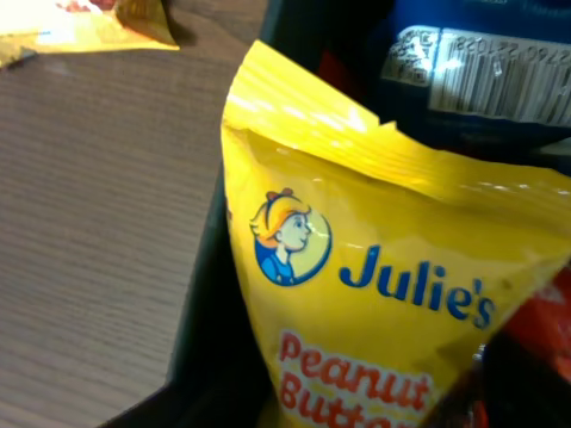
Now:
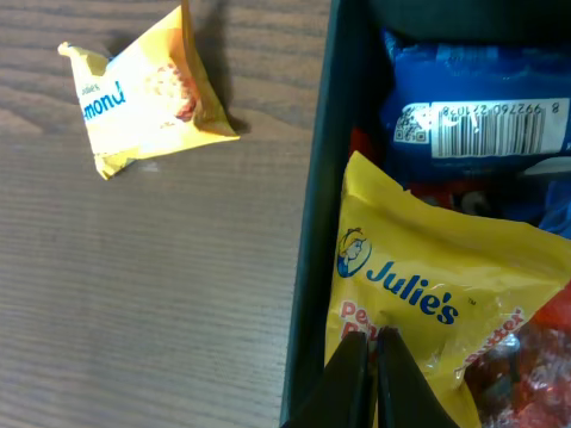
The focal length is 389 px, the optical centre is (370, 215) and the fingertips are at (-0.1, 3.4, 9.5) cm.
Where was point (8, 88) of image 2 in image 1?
out of view
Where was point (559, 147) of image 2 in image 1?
out of view
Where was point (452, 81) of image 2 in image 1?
[478, 5]
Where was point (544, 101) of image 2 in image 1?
out of view
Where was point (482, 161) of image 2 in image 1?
[492, 125]
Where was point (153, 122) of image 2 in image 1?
[57, 0]
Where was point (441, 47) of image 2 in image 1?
out of view
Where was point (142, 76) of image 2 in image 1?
out of view
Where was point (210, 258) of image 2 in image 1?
[125, 196]
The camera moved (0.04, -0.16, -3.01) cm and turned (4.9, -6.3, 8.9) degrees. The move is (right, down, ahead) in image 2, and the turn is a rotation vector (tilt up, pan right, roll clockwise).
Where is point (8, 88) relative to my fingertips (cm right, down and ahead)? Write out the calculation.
Same point in image 1: out of view, so can't triangulate
Depth ~ 21.3 cm
Right of the camera ~ -20.1 cm
Down from the camera ~ -7.0 cm
Offset = (right, down, depth) - fingertips = (-20.1, -7.0, 21.3) - (-0.1, 3.4, 9.5) = (-20.0, -10.4, 11.8) cm
Would closing now pinch that exact spot? no
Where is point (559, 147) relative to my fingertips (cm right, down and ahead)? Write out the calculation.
Same point in image 1: out of view, so can't triangulate
Depth ~ 10.5 cm
Right of the camera = (x - centre x) * depth / focal length = (559 - 370) * 10.5 / 389 = 5.1 cm
Down from the camera = (y - centre y) * depth / focal length = (147 - 215) * 10.5 / 389 = -1.8 cm
Offset = (right, down, depth) - fingertips = (5.1, -1.8, 10.5) - (-0.1, 3.4, 9.5) = (5.2, -5.2, 1.0) cm
Would closing now pinch that exact spot? no
